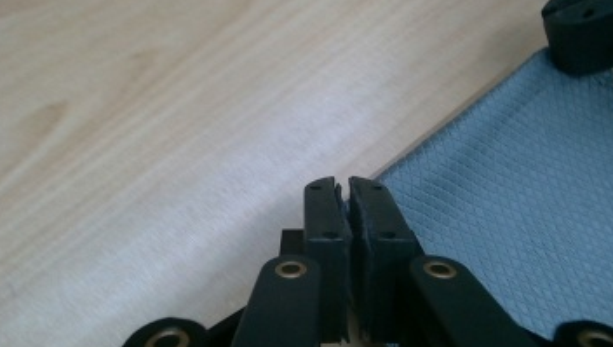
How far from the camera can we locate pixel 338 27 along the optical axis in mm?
151

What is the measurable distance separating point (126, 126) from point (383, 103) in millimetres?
90

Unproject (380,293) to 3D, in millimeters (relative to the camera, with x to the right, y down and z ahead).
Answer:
(15, 24, 74)

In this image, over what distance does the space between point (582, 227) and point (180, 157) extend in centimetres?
12.1

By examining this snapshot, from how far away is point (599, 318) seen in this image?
3.70 inches

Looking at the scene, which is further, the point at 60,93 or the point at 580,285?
the point at 60,93

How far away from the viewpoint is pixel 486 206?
105mm

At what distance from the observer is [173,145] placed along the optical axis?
12.5 cm

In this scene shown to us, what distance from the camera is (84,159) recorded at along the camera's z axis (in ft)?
0.399

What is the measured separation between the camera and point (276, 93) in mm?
136

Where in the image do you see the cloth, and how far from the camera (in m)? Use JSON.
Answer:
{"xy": [528, 215], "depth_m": 0.105}

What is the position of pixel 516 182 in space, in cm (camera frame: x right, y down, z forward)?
(6.2, 0.3, 11.1)

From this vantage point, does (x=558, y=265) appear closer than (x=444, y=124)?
Yes

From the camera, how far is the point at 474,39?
0.152 metres

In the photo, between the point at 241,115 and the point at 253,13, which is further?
the point at 253,13

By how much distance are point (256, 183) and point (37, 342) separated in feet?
0.244

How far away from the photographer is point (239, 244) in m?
0.113

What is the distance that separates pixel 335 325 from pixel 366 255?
0.049 feet
